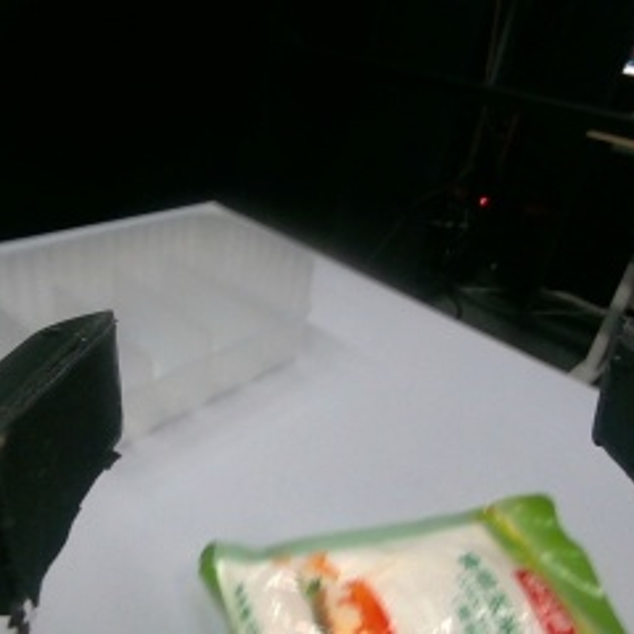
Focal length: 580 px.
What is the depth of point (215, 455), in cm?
38.8
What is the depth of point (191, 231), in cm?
52.5
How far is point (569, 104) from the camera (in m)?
1.112
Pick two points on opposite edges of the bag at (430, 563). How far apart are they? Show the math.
Real span ~ 22.4 cm
Edge pixels: (199, 563), (590, 563)
Span in pixels = 590 - 199 = 391 px
